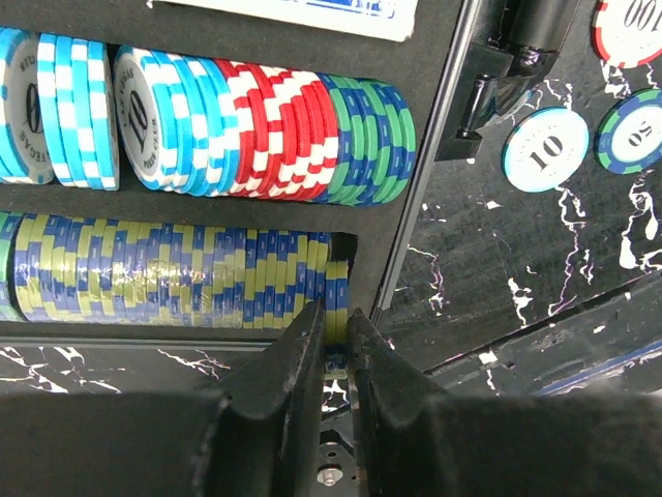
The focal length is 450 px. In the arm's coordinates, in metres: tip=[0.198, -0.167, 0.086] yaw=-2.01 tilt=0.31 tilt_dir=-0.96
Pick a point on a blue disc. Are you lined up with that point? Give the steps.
Blue disc: at (640, 126)
Going straight down, the gripper lands at: (334, 306)
Error right in the image ≈ 0.152 m
Error up in the image ≈ 0.032 m
Image right, in the arm's axes = (cos(yaw), sin(yaw)) = (cos(-2.01), sin(-2.01)) = (-0.425, -0.905)
Image up, in the arm's axes = (-sin(yaw), cos(yaw)) = (0.905, -0.425)
Move = error right × image right + error up × image up = 0.152 × (-0.425, -0.905) + 0.032 × (0.905, -0.425) = (-0.036, -0.151) m
New position = tip + move = (0.198, -0.167) + (-0.036, -0.151) = (0.162, -0.318) m
Length of the move = √((-0.036)² + (-0.151)²) = 0.155 m
Lined up (within 0.02 m)? 0.155 ≥ 0.02, so no
